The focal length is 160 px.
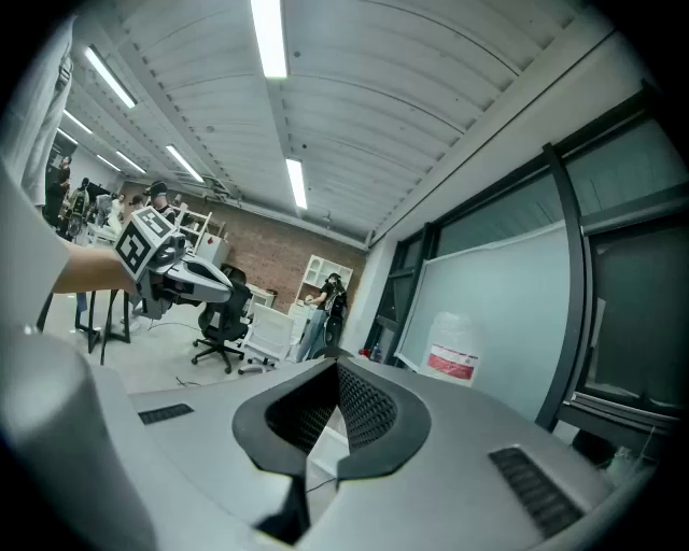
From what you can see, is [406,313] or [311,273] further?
[311,273]

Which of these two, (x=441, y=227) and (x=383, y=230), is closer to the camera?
(x=441, y=227)

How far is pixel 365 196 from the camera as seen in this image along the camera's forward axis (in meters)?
2.41

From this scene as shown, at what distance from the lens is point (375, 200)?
7.942ft

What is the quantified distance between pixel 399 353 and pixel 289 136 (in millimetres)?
3005

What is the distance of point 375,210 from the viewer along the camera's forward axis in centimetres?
269.7

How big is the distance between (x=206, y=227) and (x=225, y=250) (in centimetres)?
67.2

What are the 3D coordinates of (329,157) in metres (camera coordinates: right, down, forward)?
(-0.186, -1.523, 1.804)

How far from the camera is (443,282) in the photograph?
5.067 feet

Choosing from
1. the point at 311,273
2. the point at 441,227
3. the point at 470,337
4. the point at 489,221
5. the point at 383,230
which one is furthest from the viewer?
the point at 311,273

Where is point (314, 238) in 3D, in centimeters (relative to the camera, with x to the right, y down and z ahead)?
(-69.6, -89.7, 372.5)

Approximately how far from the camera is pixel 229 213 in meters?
3.47

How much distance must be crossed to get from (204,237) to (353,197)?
3266 mm

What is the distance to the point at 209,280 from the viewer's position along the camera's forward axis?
8.31 inches

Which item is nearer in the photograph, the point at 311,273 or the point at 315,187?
the point at 315,187

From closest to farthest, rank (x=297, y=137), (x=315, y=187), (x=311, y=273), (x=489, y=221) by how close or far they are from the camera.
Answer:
(x=489, y=221) → (x=297, y=137) → (x=315, y=187) → (x=311, y=273)

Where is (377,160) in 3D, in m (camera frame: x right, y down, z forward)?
(0.385, -1.359, 1.653)

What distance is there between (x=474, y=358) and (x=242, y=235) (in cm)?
441.3

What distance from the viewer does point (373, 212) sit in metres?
2.77

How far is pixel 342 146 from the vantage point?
1.58 m

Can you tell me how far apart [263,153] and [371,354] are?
3.55 m

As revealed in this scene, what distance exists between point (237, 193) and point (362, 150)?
127.87 inches

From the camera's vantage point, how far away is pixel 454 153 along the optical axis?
110.9 centimetres
